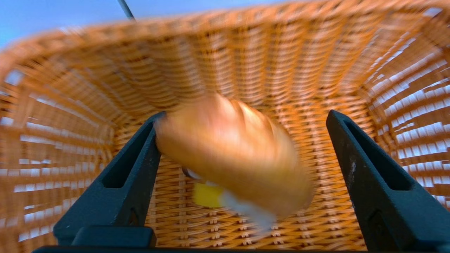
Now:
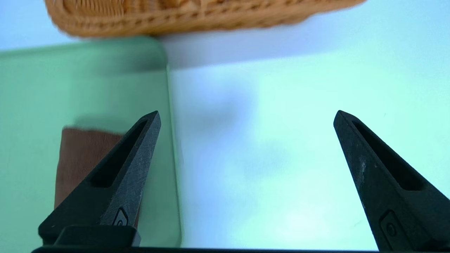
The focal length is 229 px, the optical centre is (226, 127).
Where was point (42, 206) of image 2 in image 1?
out of view
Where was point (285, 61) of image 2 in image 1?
out of view
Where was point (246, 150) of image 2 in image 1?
out of view
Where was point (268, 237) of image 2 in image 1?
out of view
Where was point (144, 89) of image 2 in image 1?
out of view
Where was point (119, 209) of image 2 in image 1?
on the gripper
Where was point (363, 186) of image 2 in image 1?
on the gripper
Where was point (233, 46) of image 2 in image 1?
out of view
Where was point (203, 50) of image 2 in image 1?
out of view
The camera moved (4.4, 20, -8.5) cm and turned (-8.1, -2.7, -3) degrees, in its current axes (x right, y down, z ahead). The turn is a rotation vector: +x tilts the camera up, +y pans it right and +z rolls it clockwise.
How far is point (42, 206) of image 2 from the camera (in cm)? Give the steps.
In image 1: out of view, so can't triangulate
Depth: about 26.9 cm
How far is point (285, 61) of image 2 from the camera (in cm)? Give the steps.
In image 1: out of view, so can't triangulate
Depth: about 27.9 cm
